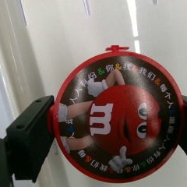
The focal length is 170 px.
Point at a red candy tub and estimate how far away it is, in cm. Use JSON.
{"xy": [117, 117], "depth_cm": 7.7}
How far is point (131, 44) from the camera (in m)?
0.157
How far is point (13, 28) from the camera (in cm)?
13.9
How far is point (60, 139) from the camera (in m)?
0.078
